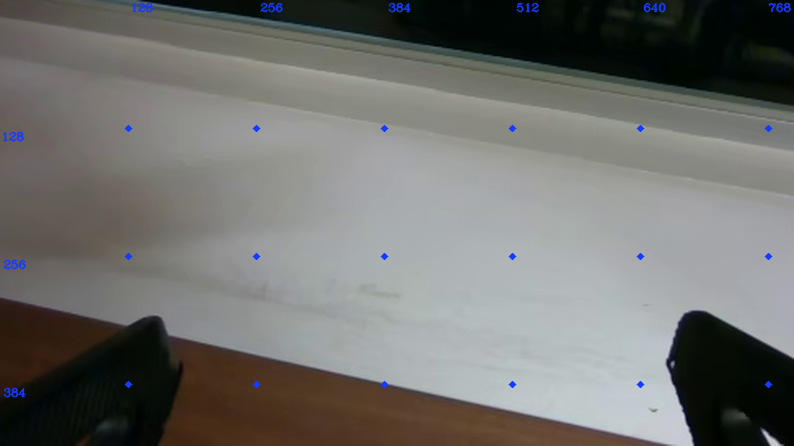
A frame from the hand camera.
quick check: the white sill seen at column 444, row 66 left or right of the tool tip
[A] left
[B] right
B
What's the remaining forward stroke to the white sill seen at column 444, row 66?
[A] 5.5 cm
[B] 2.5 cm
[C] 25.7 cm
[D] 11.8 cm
C
